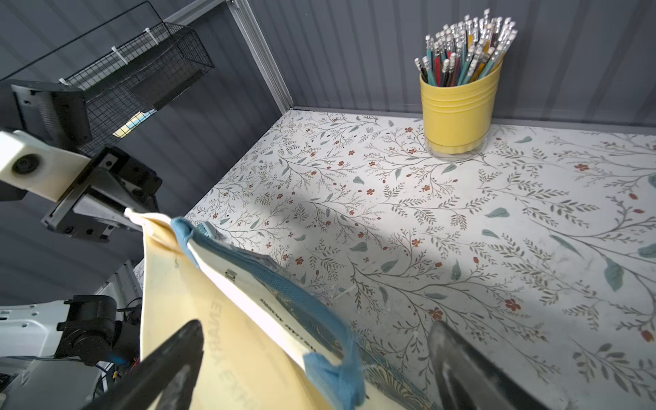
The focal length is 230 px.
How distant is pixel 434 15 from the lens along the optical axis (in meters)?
0.452

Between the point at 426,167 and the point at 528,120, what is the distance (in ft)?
0.677

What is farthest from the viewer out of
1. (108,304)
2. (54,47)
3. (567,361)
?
(54,47)

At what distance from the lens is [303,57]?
72.9 centimetres

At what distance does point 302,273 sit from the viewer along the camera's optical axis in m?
0.435

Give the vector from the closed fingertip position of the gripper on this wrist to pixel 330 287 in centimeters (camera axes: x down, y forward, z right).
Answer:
(9.0, 30.4, 2.1)

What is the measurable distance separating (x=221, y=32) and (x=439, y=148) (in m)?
0.695

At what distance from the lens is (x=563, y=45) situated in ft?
1.218

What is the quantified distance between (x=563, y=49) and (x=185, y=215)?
3.180 ft

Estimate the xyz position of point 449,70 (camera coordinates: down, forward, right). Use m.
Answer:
(-0.187, 0.353, 0.203)

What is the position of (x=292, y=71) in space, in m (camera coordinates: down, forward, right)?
(-0.422, 0.805, -0.088)

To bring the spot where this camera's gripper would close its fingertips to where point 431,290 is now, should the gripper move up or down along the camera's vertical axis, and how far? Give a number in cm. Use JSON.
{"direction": "down", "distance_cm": 7.1}

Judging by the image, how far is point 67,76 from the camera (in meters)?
0.513

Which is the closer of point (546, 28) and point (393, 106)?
point (546, 28)

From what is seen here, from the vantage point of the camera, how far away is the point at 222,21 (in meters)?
0.686

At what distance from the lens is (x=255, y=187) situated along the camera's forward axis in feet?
2.192

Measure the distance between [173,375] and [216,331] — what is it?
12.4cm

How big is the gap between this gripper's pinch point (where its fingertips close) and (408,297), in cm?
29.4

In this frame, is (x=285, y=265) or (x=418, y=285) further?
(x=285, y=265)

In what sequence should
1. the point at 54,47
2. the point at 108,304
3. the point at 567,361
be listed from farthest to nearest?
the point at 54,47
the point at 108,304
the point at 567,361

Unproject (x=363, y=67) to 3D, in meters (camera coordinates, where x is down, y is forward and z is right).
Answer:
(-0.342, 0.629, 0.124)

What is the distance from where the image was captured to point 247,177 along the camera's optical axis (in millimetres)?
713

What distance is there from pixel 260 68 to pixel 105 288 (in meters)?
0.786

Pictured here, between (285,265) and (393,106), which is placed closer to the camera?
(285,265)

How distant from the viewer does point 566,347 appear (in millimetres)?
255

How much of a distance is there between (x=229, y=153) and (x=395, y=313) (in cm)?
70.9

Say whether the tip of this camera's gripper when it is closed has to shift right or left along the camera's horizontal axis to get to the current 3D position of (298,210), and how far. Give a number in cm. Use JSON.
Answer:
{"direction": "left", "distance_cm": 4.8}
